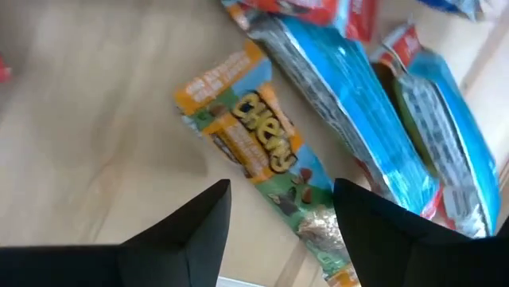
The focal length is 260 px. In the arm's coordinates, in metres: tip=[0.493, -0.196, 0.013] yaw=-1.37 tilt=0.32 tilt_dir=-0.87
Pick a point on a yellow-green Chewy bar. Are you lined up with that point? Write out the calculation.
Yellow-green Chewy bar: pixel (266, 159)
Spot straight below the gripper: (282, 188)
Gap right in the picture ≈ -0.007 m
Gap up in the picture ≈ 0.013 m
Picture right, in the arm's axes = (cos(yaw), sin(yaw)) = (cos(-1.37), sin(-1.37)) = (0.199, -0.980)
Picture up, in the arm's axes = (-sin(yaw), cos(yaw)) = (0.980, 0.199)
Move = gap right × picture right + gap up × picture up = -0.007 × (0.199, -0.980) + 0.013 × (0.980, 0.199) = (0.011, 0.009) m
Target = tip + move = (0.493, -0.196) + (0.011, 0.009) = (0.504, -0.187) m
Distance to move = √(0.011² + 0.009²) = 0.014 m
Lined up (within 0.02 m)? 0.014 < 0.02, so yes
